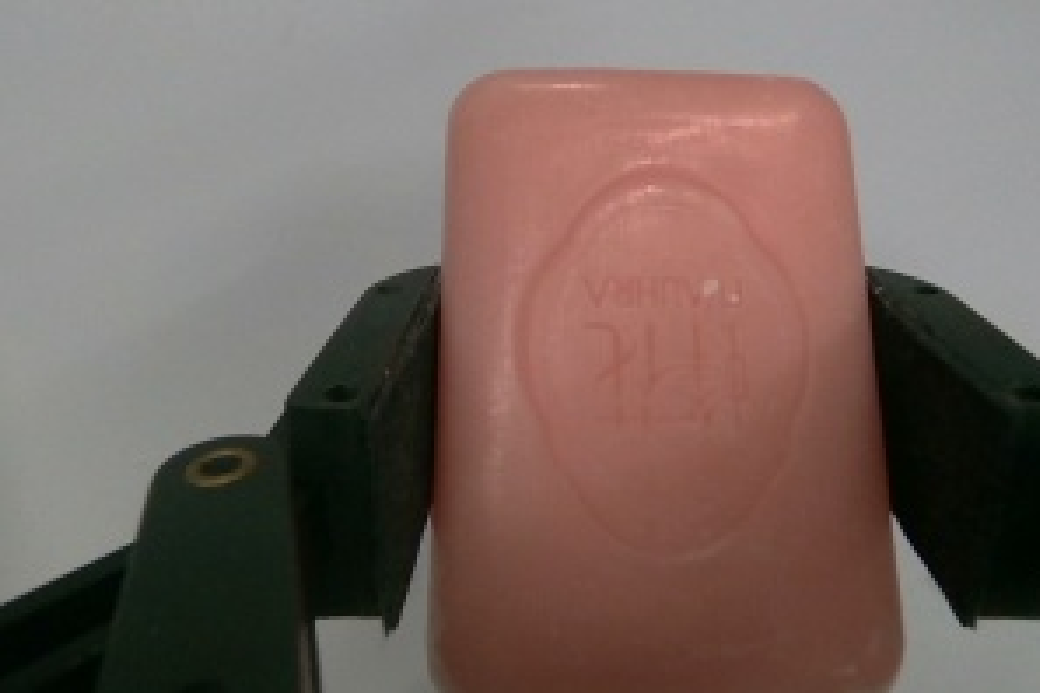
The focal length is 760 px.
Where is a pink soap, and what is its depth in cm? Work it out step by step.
Position in the image: (663, 530)
Edge pixels: (442, 385), (873, 385)
Size in pixels = 873 - 442 = 431 px
Real size ≈ 4.8 cm
Distance from the camera = focal length × real size / size in pixels = 760 × 4.8 / 431 = 8.5 cm
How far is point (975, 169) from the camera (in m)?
0.206
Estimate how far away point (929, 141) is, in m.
0.208
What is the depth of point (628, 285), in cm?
8.3
